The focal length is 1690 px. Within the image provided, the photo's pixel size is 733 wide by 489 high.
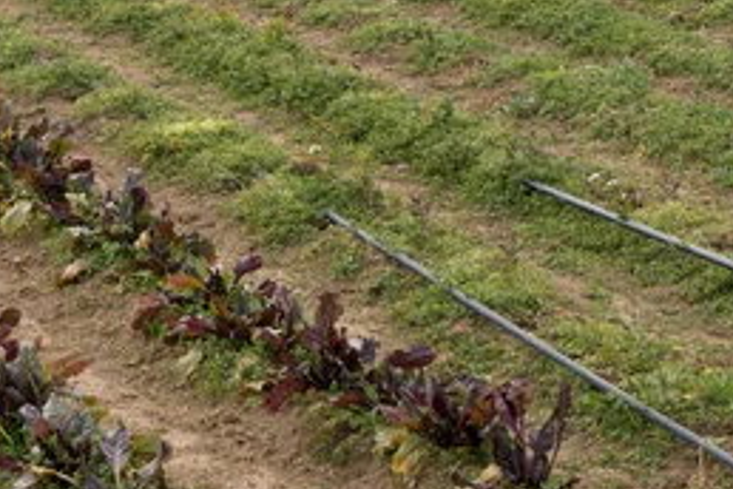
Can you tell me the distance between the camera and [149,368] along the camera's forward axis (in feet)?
23.8

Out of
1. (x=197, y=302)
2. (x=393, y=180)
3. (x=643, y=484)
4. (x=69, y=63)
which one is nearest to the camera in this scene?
(x=643, y=484)

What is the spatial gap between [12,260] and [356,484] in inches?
111

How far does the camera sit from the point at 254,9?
38.4 ft

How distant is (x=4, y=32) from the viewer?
37.7ft

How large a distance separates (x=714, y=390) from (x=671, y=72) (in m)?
3.74

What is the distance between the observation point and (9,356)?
671 cm

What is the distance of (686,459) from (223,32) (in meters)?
5.74

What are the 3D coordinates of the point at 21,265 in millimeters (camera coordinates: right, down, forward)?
(-1693, 105, 8342)

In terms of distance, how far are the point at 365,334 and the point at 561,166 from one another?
1.81 m

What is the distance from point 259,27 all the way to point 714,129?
361 cm

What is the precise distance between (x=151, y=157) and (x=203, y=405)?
2.72 m

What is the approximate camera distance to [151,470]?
5.99 meters

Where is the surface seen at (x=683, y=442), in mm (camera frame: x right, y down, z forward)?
(1183, 738, 6278)

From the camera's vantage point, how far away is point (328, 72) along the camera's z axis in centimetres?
1009

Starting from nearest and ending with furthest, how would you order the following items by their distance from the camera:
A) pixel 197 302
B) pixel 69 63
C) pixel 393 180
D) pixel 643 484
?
pixel 643 484, pixel 197 302, pixel 393 180, pixel 69 63

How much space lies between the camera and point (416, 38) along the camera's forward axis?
418 inches

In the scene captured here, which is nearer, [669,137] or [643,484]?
[643,484]

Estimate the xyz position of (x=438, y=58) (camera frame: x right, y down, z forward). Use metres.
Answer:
(0.44, -1.13, 10.31)

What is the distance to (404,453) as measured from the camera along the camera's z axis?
6.13 meters

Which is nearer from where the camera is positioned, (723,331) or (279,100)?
(723,331)

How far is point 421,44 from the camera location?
10.5m

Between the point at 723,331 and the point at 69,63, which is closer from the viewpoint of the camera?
the point at 723,331
